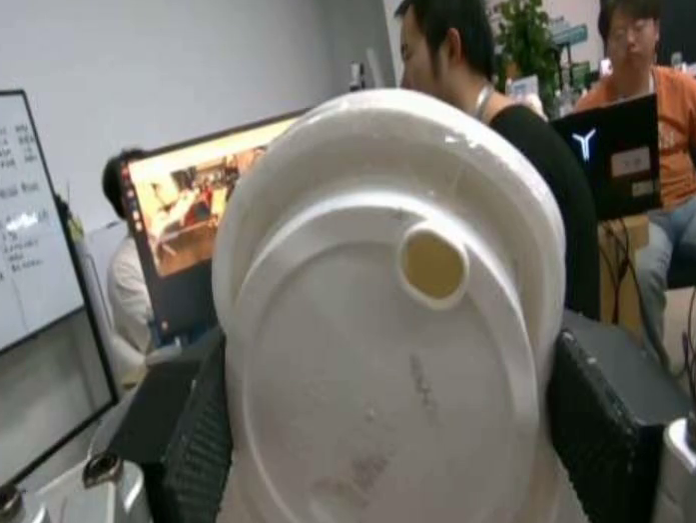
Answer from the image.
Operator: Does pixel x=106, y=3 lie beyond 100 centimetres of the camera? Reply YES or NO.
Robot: YES
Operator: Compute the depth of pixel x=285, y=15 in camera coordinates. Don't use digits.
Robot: Five hundred eight centimetres
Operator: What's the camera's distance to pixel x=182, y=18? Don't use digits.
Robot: Three hundred sixty-three centimetres
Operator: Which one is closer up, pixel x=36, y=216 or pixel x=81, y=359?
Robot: Pixel x=36, y=216
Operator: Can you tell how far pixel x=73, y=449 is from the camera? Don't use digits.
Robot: Two hundred sixty-three centimetres
